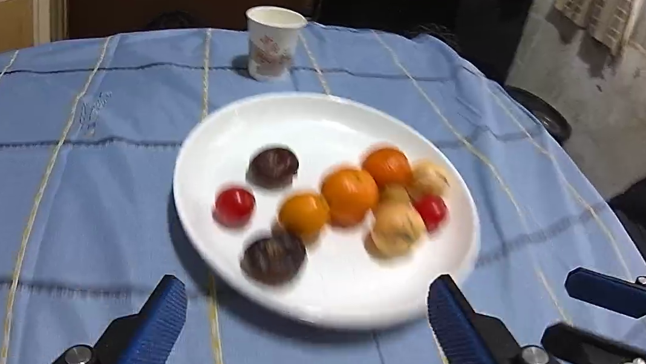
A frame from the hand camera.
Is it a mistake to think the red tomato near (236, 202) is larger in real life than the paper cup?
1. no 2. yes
2.
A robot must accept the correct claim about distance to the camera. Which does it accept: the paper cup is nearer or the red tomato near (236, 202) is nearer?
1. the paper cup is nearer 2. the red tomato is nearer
2.
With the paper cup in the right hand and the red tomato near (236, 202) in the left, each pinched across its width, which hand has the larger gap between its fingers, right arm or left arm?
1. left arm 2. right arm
2.
